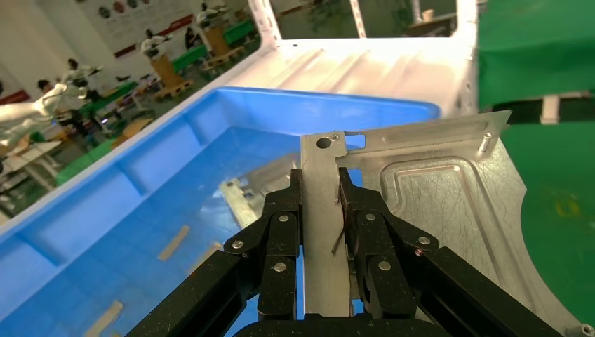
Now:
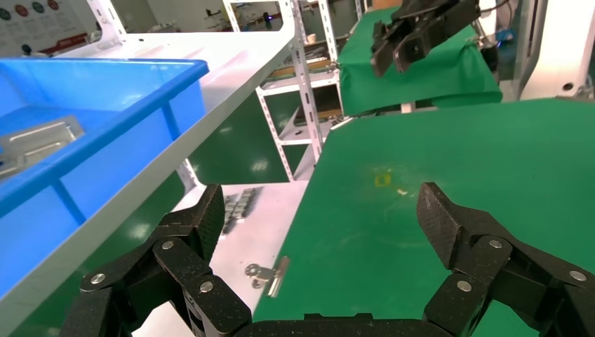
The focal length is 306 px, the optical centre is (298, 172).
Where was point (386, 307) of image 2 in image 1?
out of view
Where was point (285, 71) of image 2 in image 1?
hidden
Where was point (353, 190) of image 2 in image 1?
[530, 217]
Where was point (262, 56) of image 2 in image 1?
[445, 73]
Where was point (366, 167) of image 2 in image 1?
[541, 189]
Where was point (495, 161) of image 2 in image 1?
out of view
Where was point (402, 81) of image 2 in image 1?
[555, 70]
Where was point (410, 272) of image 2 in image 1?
out of view
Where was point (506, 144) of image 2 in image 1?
out of view
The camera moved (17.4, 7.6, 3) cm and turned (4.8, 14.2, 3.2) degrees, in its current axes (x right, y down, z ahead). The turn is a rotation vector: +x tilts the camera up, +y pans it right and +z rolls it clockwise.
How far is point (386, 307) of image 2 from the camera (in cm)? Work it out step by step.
Match in image 1: out of view, so can't triangulate
Depth ≈ 39.0 cm
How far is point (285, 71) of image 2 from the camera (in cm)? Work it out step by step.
Match in image 1: hidden, so can't triangulate
Depth ≈ 167.5 cm
